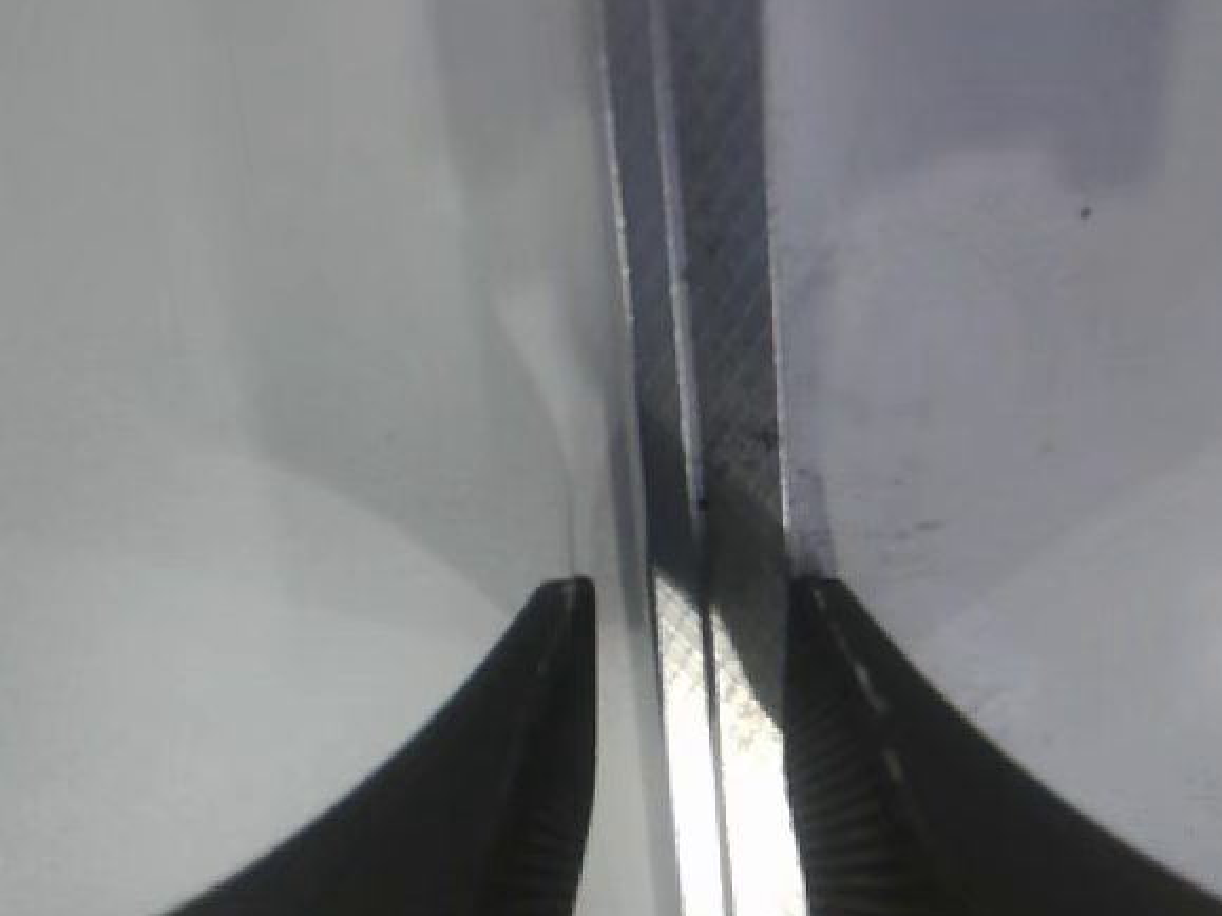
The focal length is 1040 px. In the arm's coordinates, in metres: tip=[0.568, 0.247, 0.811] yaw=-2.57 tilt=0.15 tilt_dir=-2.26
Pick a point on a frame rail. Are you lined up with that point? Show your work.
Frame rail: at (708, 334)
Spot straight below the gripper: (683, 631)
Error right in the picture ~ 0.002 m
Error up in the picture ~ 0.039 m
Picture right, in the arm's axes = (cos(yaw), sin(yaw)) = (cos(-2.57), sin(-2.57)) = (-0.841, -0.541)
Picture up, in the arm's axes = (-sin(yaw), cos(yaw)) = (0.541, -0.841)
Move = error right * picture right + error up * picture up = 0.002 * (-0.841, -0.541) + 0.039 * (0.541, -0.841) = (0.019, -0.034) m
Target = tip + move = (0.568, 0.247) + (0.019, -0.034) = (0.587, 0.213) m
Distance to move = sqrt(0.019**2 + (-0.034)**2) = 0.039 m
Lined up (within 0.02 m)? 0.039 >= 0.02, so no
